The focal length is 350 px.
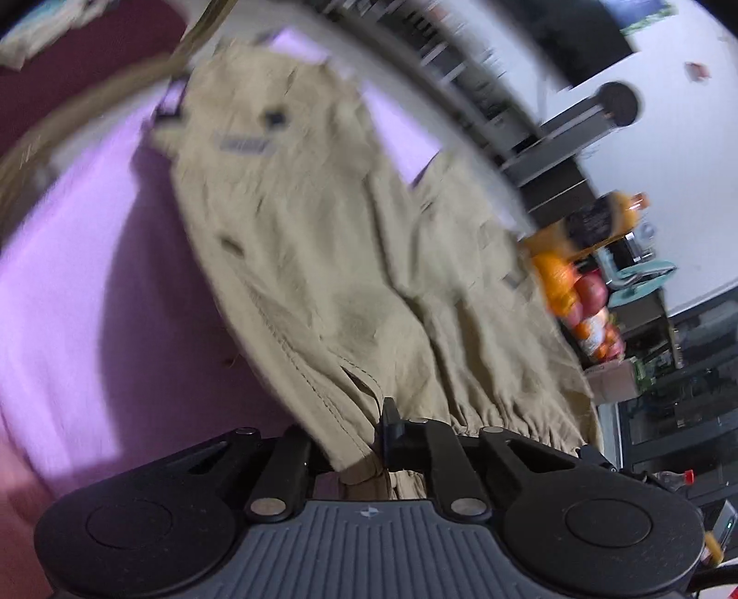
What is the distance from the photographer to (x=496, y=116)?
75.80 inches

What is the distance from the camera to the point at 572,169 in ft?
6.519

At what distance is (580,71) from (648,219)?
1383 mm

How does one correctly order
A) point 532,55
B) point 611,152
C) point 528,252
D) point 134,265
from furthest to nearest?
point 611,152 → point 532,55 → point 528,252 → point 134,265

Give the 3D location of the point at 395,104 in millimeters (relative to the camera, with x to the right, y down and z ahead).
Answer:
(129, -1154, 1523)

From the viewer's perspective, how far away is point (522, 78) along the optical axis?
1741 mm

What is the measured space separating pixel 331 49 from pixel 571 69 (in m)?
1.608

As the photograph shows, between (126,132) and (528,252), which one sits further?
(528,252)

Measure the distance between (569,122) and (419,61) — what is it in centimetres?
112.5

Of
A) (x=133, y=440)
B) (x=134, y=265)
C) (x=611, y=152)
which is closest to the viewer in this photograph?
(x=133, y=440)

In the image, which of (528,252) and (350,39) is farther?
(350,39)

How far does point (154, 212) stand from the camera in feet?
0.627

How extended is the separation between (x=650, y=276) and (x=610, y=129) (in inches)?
42.91

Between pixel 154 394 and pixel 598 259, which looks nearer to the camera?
pixel 154 394

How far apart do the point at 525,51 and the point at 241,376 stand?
2.567m

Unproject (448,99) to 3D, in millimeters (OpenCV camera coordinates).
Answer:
(536, -1560, 1952)

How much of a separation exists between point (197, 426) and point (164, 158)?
0.190m

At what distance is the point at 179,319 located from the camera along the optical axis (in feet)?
0.601

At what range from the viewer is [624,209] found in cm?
46.5

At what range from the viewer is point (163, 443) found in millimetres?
153

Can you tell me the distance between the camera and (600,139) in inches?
73.20

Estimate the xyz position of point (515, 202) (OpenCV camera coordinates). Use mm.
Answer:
(1051, -892, 2216)

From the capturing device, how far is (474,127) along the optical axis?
6.853 ft
